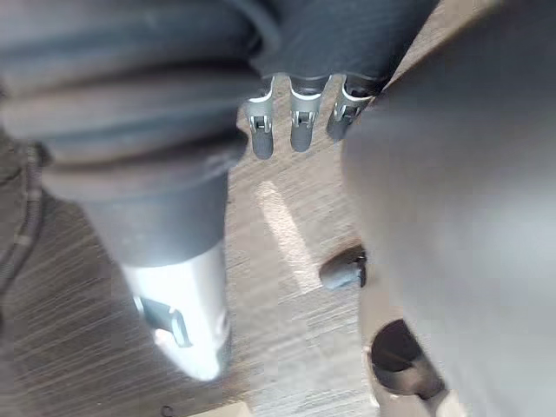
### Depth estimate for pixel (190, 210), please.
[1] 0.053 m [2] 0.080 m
[1] 0.053 m

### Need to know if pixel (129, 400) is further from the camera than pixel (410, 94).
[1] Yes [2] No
[1] Yes

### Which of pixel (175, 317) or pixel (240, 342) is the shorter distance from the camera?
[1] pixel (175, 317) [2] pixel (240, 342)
[1] pixel (175, 317)

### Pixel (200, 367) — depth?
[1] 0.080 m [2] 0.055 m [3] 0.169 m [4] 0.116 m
[1] 0.080 m

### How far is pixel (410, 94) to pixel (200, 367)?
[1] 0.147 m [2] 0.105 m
[2] 0.105 m

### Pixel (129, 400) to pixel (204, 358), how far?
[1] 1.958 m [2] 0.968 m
[2] 0.968 m

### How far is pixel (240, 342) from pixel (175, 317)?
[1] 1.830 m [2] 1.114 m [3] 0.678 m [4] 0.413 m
[3] 0.678 m

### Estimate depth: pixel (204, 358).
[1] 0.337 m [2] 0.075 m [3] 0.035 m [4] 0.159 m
[2] 0.075 m

